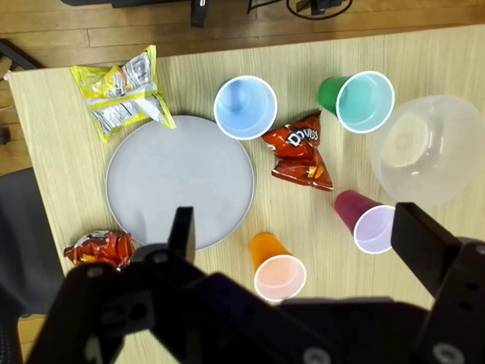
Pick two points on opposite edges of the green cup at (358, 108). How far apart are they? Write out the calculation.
Real span ≈ 10.0 cm
Endpoints: (352, 75), (363, 133)
Apparent span = √((363 − 352)² + (133 − 75)²) = 59 px
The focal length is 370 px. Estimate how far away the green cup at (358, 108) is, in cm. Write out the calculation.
Distance from the camera = focal length × real span ÷ apparent span = 370 × 10.0 ÷ 59 = 62.7 cm
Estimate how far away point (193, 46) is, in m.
1.33
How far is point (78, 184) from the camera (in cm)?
65.8
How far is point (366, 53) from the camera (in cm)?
64.5
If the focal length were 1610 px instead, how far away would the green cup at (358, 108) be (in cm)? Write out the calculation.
Distance from the camera = focal length × real span ÷ apparent span = 1610 × 10.0 ÷ 59 = 272.9 cm
